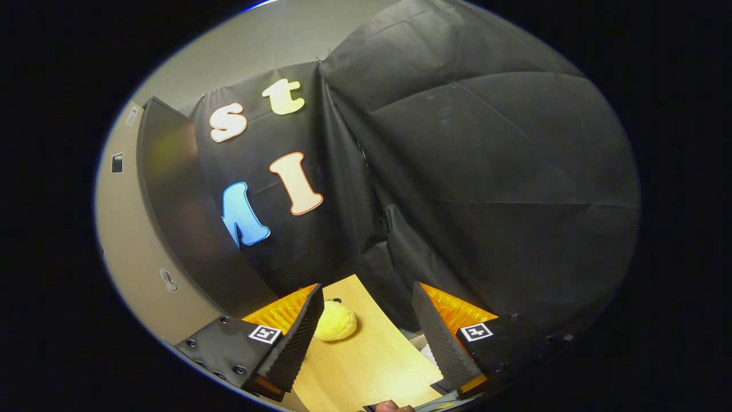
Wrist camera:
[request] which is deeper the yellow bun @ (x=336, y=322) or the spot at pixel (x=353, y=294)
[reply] spot at pixel (x=353, y=294)
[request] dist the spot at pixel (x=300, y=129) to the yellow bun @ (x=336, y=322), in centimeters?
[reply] 95.5
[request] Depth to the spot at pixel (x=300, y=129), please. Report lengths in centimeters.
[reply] 81.2
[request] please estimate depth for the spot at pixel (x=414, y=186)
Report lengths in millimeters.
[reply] 679
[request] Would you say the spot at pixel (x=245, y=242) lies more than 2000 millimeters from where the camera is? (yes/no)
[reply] no
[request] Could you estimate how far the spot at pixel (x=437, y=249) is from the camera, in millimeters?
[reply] 709
